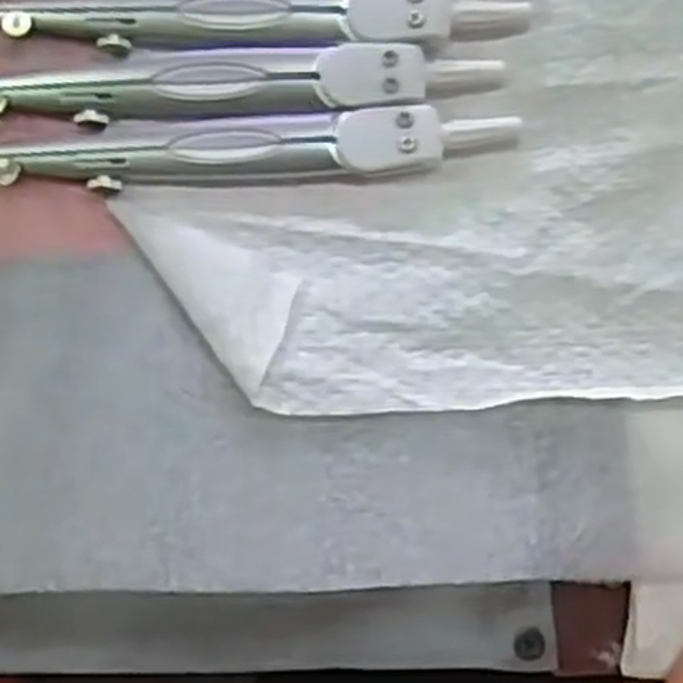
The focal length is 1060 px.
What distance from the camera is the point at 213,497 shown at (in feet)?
0.73

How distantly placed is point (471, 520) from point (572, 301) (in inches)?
2.20

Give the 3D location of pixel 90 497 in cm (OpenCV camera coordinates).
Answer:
(-5.1, 3.1, 21.7)

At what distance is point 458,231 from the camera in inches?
9.54

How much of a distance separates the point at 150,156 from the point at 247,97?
0.03m

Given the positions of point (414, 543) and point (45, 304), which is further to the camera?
point (45, 304)

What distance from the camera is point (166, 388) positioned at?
230mm

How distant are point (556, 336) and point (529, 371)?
0.01 metres

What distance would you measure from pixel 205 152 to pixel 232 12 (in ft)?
0.11

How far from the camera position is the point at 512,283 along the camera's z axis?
238mm

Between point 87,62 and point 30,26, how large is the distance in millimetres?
15

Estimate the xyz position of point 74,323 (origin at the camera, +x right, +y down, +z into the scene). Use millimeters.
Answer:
(-60, -4, 238)

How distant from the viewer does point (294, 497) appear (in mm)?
225

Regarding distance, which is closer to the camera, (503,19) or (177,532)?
(177,532)

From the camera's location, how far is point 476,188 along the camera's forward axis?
0.809 feet

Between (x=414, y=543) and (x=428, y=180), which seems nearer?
(x=414, y=543)

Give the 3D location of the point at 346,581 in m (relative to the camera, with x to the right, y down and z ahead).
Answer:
(0.001, 0.048, 0.217)

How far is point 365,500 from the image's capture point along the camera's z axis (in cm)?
22.5

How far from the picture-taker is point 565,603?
247 millimetres

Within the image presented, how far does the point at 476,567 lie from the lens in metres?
0.22

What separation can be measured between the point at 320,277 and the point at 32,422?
0.07 meters
